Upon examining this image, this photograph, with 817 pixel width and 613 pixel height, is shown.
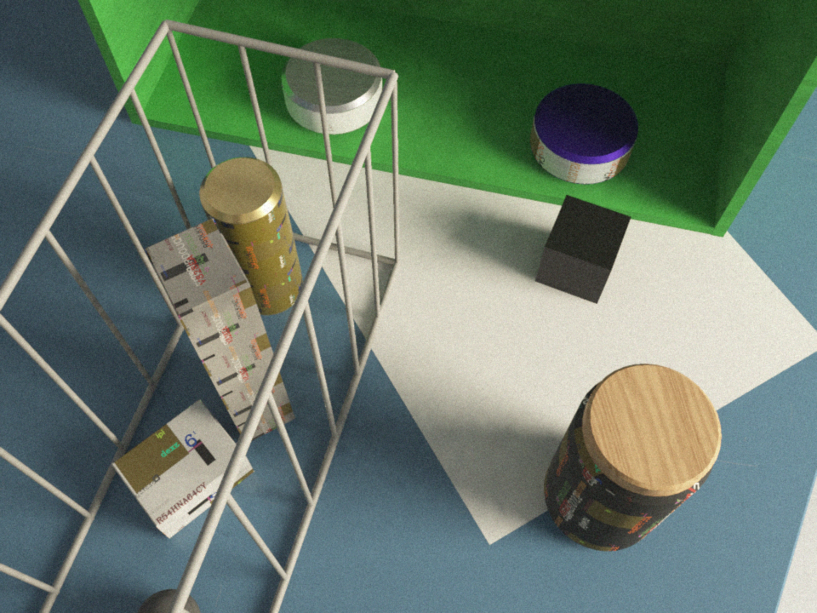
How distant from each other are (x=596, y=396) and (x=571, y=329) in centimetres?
18.4

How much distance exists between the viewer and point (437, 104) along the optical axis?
725 mm

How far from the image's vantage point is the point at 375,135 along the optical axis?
27.89 inches

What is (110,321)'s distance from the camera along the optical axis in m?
0.514

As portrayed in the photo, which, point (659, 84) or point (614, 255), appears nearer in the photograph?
point (614, 255)

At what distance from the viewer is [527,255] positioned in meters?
0.664

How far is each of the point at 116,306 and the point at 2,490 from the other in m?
0.155

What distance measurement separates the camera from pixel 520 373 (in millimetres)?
615

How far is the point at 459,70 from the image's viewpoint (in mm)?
744

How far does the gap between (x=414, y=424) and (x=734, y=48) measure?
44.0cm

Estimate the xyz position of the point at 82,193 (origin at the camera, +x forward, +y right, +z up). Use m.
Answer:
(0.692, -0.274, 0.095)

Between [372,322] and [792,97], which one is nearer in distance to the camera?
[792,97]

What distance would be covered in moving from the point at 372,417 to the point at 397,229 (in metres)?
0.139

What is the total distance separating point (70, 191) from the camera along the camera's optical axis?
0.433m

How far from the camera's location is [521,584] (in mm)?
544

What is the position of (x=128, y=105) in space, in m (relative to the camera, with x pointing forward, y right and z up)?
(0.706, -0.240, 0.172)

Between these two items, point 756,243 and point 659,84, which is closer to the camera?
point 756,243
